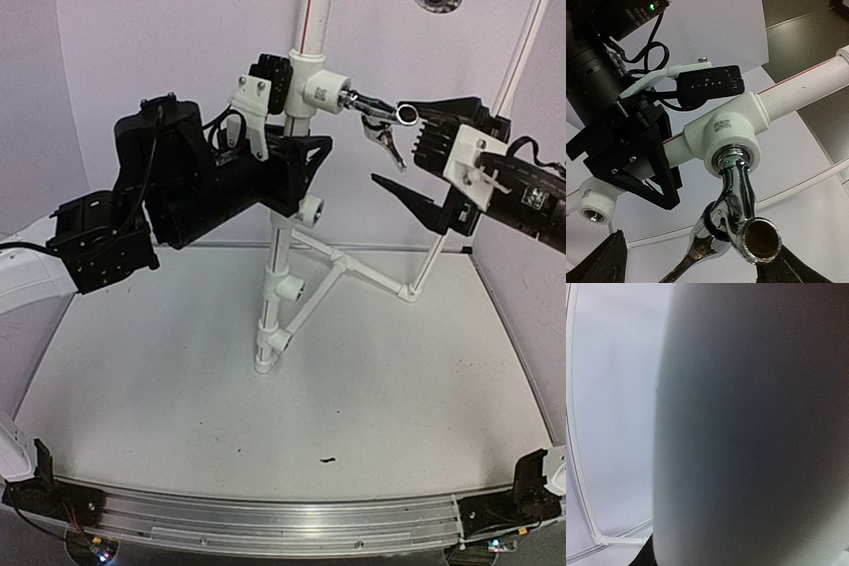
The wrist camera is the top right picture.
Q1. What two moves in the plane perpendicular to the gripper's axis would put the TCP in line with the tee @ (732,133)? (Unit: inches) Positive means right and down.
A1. [1.0, -1.5]

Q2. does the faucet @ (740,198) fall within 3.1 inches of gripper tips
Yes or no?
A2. yes

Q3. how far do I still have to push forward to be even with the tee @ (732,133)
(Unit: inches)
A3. 2.0

